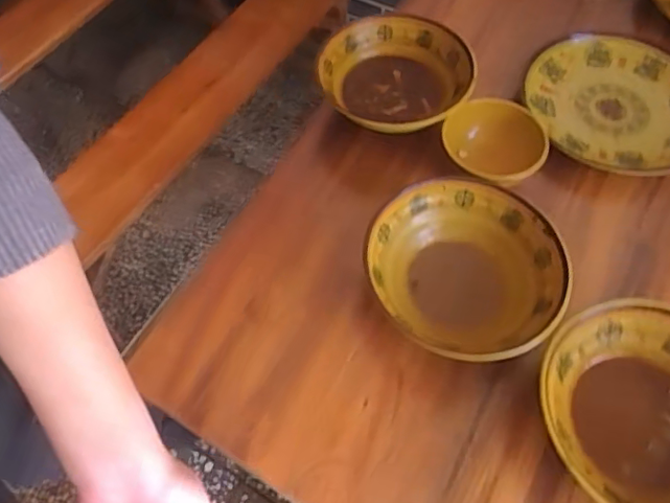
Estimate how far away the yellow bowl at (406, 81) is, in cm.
71.4
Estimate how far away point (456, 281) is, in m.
0.54
